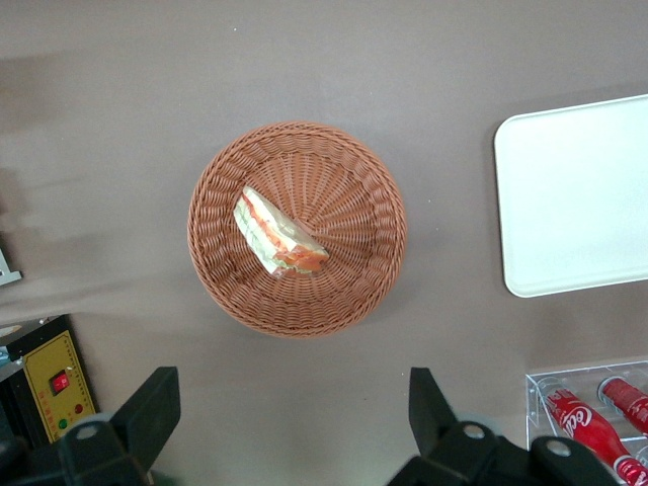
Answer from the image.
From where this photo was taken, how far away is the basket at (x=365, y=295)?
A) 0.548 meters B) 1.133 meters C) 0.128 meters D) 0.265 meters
A) 0.548 meters
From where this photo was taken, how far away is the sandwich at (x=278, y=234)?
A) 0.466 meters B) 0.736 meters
A) 0.466 meters
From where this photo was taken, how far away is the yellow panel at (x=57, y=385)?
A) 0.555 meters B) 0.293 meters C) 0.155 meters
A) 0.555 meters
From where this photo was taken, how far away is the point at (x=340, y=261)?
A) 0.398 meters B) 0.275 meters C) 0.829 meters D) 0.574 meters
D) 0.574 meters
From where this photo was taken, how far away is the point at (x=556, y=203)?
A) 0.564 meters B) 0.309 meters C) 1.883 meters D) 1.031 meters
A) 0.564 meters
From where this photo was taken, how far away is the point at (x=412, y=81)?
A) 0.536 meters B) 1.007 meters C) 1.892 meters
A) 0.536 meters
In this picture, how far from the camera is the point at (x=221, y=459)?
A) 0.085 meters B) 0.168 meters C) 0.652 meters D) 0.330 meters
C) 0.652 meters
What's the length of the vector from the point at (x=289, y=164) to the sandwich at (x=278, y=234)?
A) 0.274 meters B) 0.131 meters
B) 0.131 meters
